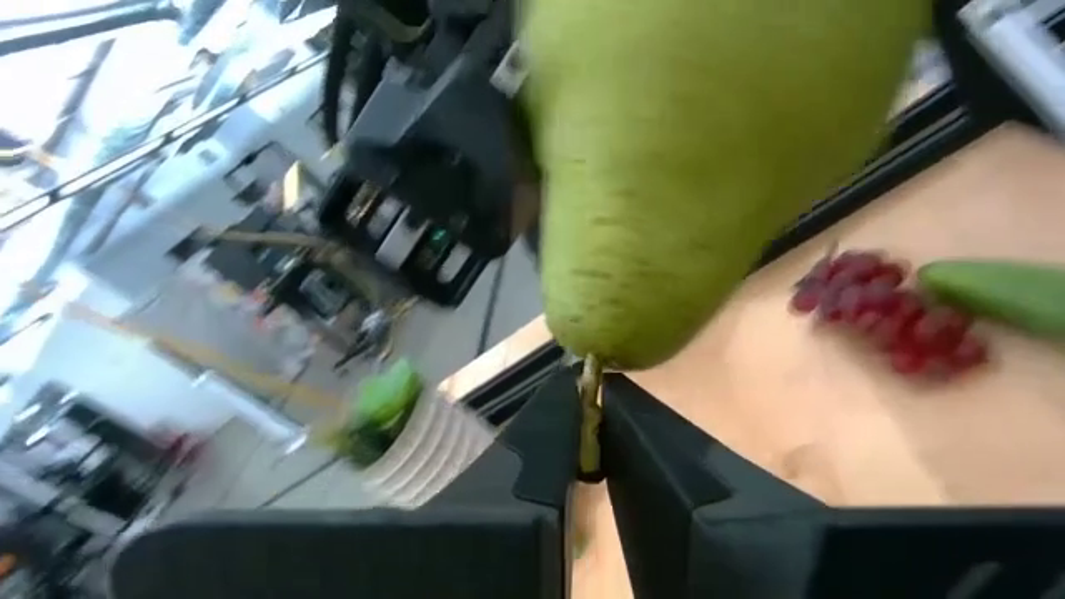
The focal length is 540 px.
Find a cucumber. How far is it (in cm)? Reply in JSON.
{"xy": [1007, 292], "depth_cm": 30.7}
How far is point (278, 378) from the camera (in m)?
5.292
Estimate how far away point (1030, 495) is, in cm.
26.5
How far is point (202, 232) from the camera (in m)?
4.801
